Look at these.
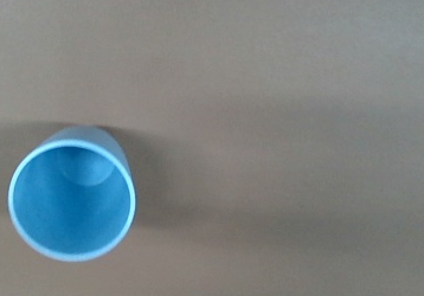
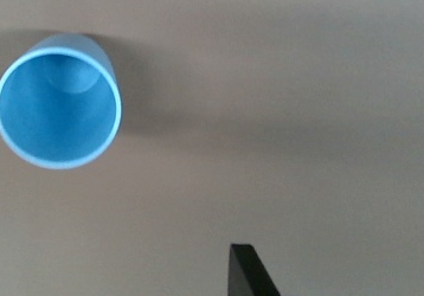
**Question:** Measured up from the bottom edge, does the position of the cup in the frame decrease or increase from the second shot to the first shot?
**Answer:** Decrease.

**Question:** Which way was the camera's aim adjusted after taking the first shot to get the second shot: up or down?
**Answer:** Down.

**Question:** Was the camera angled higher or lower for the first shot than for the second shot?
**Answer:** Higher.

